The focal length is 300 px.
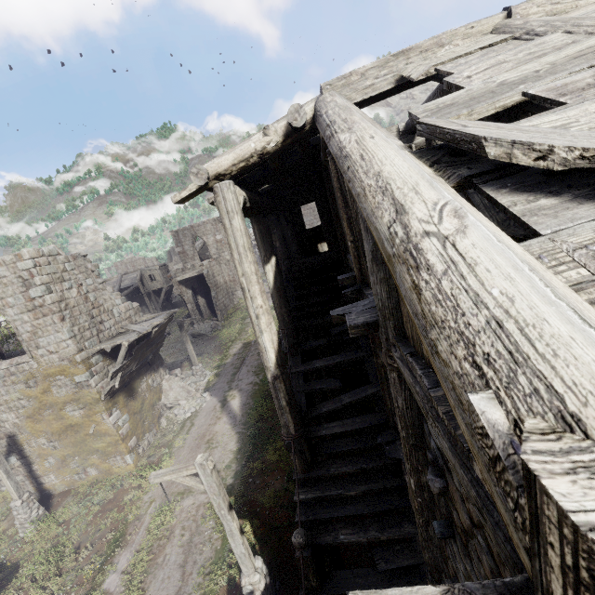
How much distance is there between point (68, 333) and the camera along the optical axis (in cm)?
1320

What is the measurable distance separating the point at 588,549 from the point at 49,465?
20669 mm

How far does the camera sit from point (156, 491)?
12938 mm

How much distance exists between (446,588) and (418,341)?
4.95 ft

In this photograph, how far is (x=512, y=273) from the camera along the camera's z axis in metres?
1.06

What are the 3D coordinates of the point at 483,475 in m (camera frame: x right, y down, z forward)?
(0.62, 0.59, 0.99)

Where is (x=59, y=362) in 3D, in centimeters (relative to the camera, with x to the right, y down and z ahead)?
(-1080, 293, 1347)

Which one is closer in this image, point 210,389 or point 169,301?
point 210,389

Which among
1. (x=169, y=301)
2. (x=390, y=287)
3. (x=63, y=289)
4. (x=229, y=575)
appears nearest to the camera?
(x=390, y=287)

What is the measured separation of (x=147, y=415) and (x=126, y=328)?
16.7ft

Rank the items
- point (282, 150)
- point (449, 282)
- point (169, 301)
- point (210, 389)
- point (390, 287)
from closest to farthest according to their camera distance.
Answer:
point (449, 282) < point (390, 287) < point (282, 150) < point (210, 389) < point (169, 301)

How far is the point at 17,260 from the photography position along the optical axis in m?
12.4

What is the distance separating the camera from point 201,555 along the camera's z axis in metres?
9.72

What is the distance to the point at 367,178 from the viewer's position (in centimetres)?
225

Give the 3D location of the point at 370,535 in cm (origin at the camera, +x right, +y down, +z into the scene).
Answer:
(133, 435, 542)

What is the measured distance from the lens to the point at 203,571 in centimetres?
925

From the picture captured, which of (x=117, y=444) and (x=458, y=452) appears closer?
(x=458, y=452)

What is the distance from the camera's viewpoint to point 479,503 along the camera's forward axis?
127cm

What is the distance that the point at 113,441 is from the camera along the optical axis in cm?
1438

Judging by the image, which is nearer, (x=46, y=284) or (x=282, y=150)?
(x=282, y=150)

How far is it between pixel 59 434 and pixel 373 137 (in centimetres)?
1865

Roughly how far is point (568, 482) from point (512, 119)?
5313mm

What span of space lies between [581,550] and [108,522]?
16920 mm
